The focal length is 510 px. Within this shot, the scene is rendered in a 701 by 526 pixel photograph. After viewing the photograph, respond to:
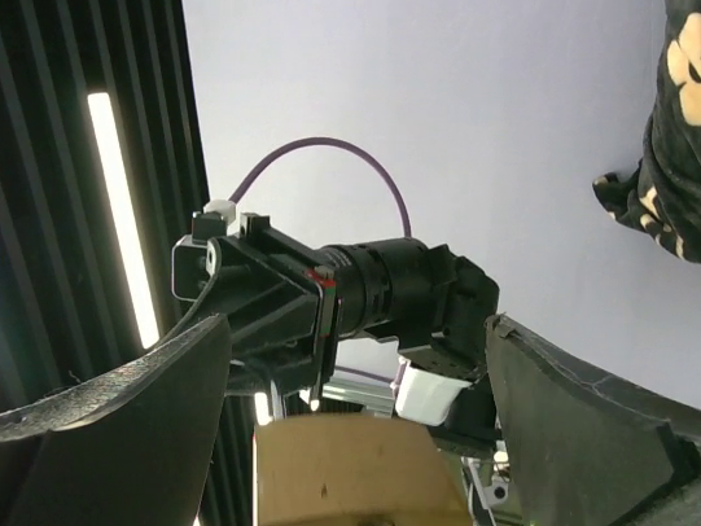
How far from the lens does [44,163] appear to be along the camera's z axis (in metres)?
2.096

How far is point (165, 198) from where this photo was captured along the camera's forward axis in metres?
2.757

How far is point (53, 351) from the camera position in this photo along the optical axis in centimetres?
227.0

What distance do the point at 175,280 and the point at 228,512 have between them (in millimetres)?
3939

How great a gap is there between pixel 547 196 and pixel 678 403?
744 millimetres

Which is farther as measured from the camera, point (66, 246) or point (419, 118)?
point (66, 246)

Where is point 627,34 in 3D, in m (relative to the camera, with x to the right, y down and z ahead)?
(0.365, -0.301, 0.653)

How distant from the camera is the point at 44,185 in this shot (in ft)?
7.026

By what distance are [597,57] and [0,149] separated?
6.711ft

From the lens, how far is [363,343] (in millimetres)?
1002

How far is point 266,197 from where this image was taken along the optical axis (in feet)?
3.109

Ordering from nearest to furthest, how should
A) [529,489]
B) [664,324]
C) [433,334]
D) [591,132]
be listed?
[529,489], [433,334], [591,132], [664,324]

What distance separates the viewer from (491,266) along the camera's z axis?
0.848 metres

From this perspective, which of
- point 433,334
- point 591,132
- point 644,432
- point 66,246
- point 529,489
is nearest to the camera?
point 644,432

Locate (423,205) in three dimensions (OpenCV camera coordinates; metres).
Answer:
(0.122, -0.096, 0.846)

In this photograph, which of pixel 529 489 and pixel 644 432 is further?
pixel 529 489

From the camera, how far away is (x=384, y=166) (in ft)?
2.766

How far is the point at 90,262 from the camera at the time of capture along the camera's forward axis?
7.508ft

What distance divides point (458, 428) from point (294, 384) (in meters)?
0.236

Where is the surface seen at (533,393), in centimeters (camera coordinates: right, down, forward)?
(3.9, 2.8, 10.6)

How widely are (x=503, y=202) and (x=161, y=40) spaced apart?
2.461 metres

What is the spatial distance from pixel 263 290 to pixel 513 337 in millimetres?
174

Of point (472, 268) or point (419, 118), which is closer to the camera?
point (472, 268)
